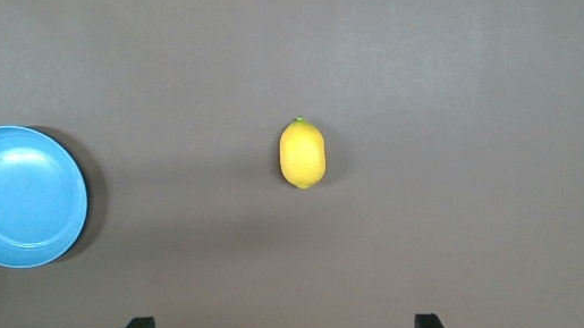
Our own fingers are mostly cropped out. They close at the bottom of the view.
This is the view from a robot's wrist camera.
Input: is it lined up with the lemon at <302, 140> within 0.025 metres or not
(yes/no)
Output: no
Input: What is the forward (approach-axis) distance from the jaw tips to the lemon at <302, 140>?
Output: The lemon at <302, 140>: 0.393 metres.
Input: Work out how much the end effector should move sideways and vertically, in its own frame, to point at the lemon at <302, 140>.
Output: Shift 0.002 metres left and 0.042 metres up.
